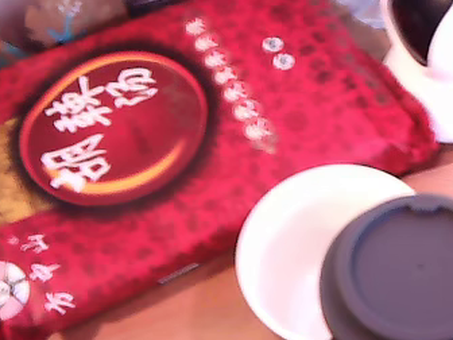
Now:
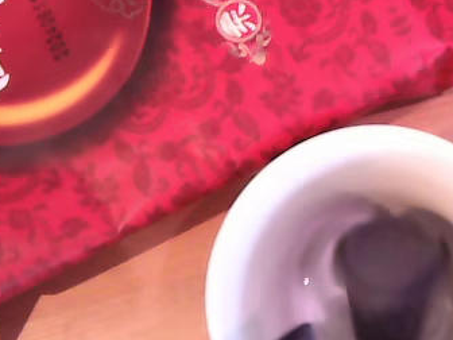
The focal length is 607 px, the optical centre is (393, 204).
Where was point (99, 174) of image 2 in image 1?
[163, 221]
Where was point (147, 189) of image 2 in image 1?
[194, 229]
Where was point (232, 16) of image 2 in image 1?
[254, 127]
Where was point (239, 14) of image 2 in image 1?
[258, 126]
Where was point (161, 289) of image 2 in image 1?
[191, 317]
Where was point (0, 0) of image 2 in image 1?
[107, 124]
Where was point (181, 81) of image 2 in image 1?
[220, 165]
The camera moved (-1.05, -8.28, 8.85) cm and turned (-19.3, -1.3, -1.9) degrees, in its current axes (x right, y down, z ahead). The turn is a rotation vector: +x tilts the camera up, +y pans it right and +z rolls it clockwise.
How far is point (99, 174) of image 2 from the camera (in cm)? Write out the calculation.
In image 1: (163, 221)
Lens distortion: small
With the camera's turn undone = (163, 221) rotated by (19.3, 1.3, 1.9) degrees = (170, 3)
Parallax in y = 3 - 174 = -171 px
Pixels from centre = 3 - 204 = -201 px
Depth = (focal length × move down - pixels from centre × move ahead) / parallax = (607 × (-8.28) - (-201) × 8.85) / (-171) = (-5025.96 - (-1778.85)) / (-171) = -3247.11 / (-171) = 19.0 cm
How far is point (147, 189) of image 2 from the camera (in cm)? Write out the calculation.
In image 1: (194, 229)
Lens distortion: small
With the camera's turn undone = (194, 229) rotated by (19.3, 1.3, 1.9) degrees = (203, 13)
Parallax in y = 13 - 189 = -176 px
Pixels from centre = 13 - 204 = -191 px
Depth = (focal length × move down - pixels from centre × move ahead) / parallax = (607 × (-8.28) - (-191) × 8.85) / (-176) = (-5025.96 - (-1690.35)) / (-176) = -3335.61 / (-176) = 19.0 cm
